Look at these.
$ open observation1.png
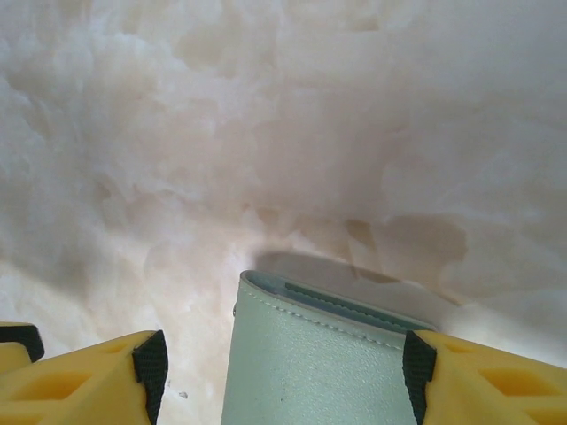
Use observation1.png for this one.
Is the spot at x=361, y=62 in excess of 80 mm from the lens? Yes.
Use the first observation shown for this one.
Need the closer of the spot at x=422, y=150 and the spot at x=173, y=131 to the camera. The spot at x=422, y=150.
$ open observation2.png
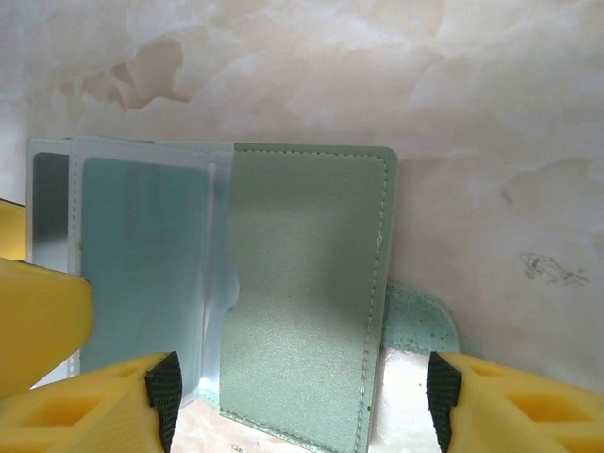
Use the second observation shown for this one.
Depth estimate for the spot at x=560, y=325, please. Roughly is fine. ~102 mm.
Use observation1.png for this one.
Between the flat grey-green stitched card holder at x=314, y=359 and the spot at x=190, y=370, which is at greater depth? The spot at x=190, y=370.
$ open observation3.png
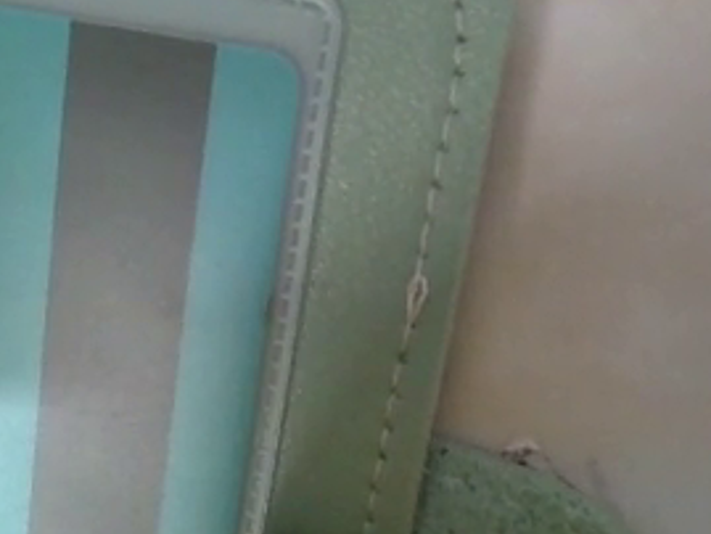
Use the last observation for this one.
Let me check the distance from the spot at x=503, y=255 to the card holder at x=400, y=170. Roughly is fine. ~12 mm.
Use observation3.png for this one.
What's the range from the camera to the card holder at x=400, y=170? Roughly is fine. ~84 mm.
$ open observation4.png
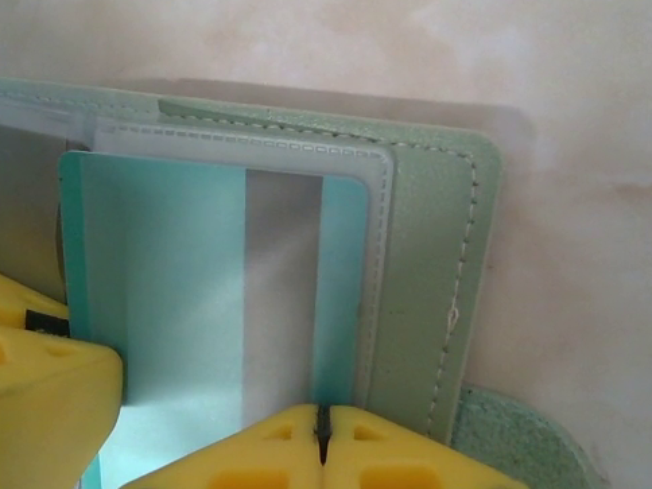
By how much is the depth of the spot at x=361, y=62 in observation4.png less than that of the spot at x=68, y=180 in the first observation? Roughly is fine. 106 mm.
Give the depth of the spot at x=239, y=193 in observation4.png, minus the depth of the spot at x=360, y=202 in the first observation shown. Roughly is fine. -36 mm.
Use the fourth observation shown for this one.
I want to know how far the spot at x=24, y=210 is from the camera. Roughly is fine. ~106 mm.
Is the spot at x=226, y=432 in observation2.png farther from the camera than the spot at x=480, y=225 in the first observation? Yes.
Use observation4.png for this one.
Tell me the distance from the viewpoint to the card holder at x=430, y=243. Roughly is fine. ~83 mm.
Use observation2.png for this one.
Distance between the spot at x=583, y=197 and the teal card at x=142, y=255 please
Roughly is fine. ~127 mm.
